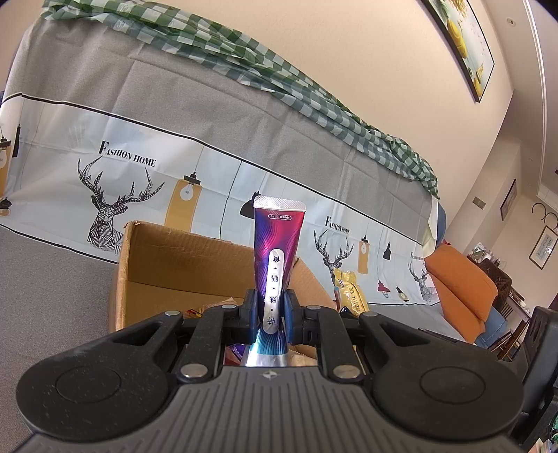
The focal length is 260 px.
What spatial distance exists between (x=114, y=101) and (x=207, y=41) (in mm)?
225

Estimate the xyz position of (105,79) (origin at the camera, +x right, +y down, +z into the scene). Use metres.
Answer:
(-0.326, -0.302, 0.366)

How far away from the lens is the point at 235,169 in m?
0.580

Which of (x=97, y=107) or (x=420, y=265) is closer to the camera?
(x=97, y=107)

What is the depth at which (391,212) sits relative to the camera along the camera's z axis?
0.935 m

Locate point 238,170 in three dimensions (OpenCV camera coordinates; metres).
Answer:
(-0.077, -0.144, 0.583)

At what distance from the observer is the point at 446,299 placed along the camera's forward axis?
100.2 centimetres

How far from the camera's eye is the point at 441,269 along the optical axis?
1124 mm

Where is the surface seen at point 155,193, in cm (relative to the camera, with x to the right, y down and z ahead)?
(-23.7, -8.1, 49.1)

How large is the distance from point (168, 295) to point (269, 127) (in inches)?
17.34

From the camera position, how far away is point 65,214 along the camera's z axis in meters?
0.370

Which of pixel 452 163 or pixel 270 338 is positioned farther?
pixel 452 163

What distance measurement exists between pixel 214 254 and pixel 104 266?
0.189 metres

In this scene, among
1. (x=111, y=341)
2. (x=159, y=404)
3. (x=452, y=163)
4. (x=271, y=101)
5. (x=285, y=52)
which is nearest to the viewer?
(x=159, y=404)

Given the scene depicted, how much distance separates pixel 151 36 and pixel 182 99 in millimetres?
162

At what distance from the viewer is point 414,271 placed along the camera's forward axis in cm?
107.1

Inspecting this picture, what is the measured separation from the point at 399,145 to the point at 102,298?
1.052 meters

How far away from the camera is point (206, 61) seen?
1.464ft

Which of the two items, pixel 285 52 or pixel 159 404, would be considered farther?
pixel 285 52

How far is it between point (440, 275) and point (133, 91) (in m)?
1.430

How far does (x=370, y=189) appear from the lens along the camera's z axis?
2.745 feet

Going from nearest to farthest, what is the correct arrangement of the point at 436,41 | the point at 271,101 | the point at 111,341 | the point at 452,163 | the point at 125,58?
the point at 111,341 < the point at 125,58 < the point at 271,101 < the point at 436,41 < the point at 452,163

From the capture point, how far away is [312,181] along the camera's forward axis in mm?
697
